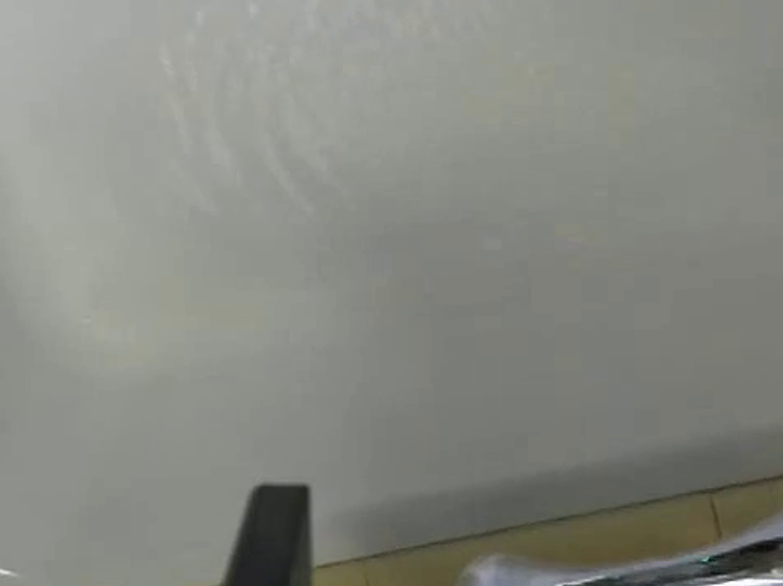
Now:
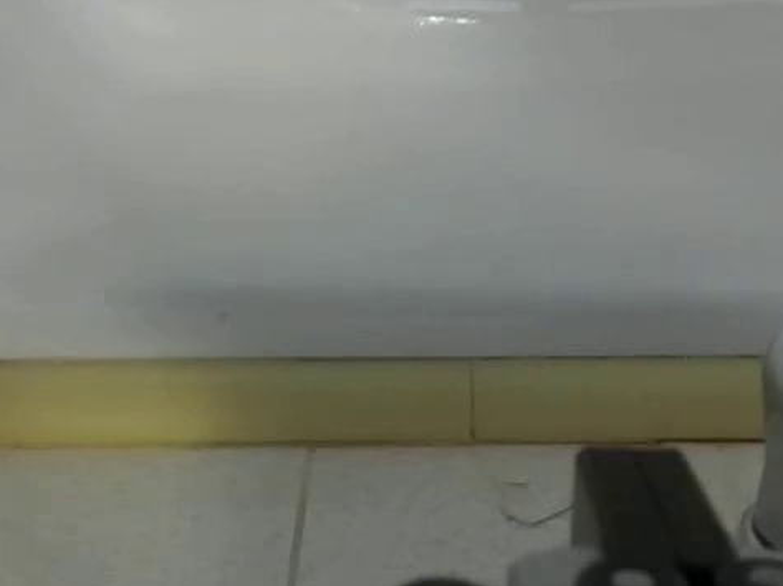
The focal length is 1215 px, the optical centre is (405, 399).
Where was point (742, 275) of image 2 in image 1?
[547, 459]
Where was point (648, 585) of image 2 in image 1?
on the gripper
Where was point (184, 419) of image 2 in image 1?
out of view
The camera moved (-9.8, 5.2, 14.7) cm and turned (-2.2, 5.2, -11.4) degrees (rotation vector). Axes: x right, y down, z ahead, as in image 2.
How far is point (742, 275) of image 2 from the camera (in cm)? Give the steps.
Match in image 1: (547, 459)
Lens distortion: small
Without the rotation = (547, 459) rotated by (2.2, -5.2, 11.4) degrees = (427, 428)
Disparity in x = 427 - 742 = -315 px
Pixels from centre = 427 - 405 = 22 px
Depth = (focal length * move right - pixels from centre * move ahead) / disparity = (1215 * (-9.8) - 22 * 14.7) / (-315) = (-11907 - 323.4) / (-315) = -12230.4 / (-315) = 38.8 cm
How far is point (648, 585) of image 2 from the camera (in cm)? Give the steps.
Match in image 1: it moves with the camera, so can't triangulate
Depth by eye: about 12.8 cm
